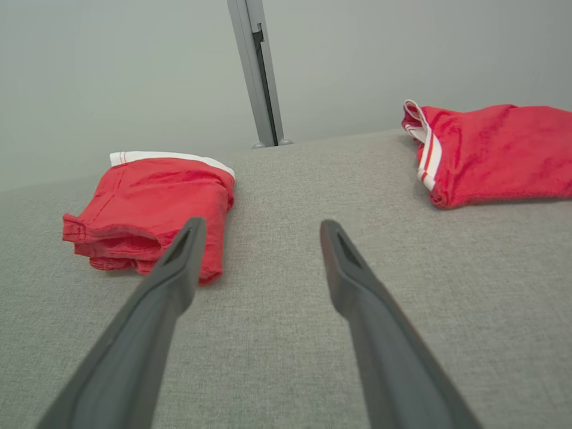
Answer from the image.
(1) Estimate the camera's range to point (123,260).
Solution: approximately 25.0 centimeters
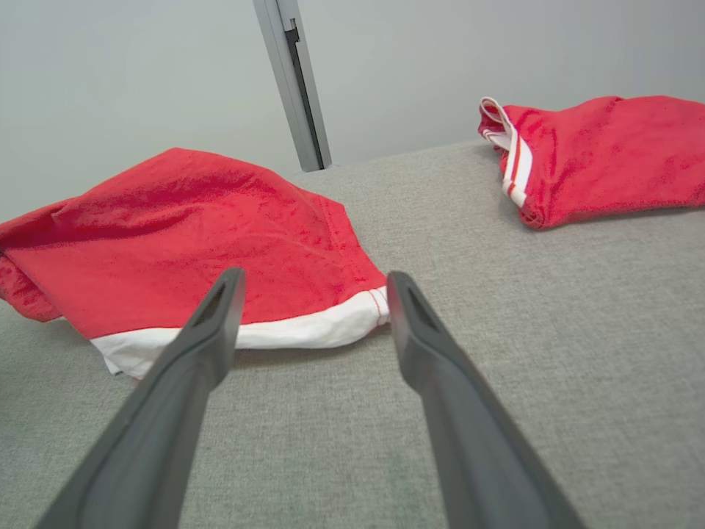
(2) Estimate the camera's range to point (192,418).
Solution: approximately 6.8 centimeters
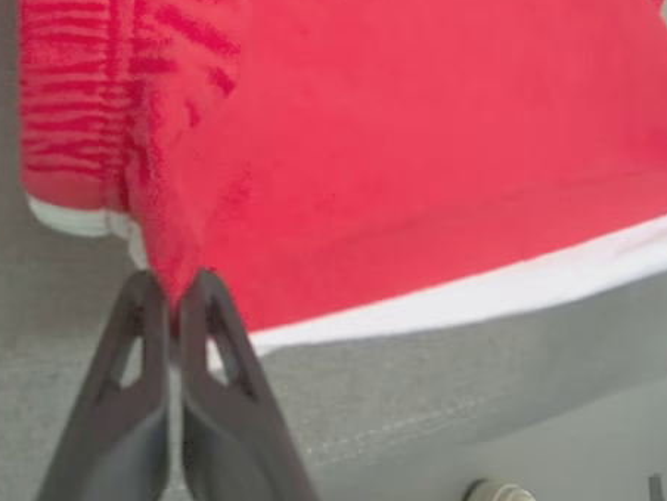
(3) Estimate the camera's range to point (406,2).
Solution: approximately 21.2 centimeters
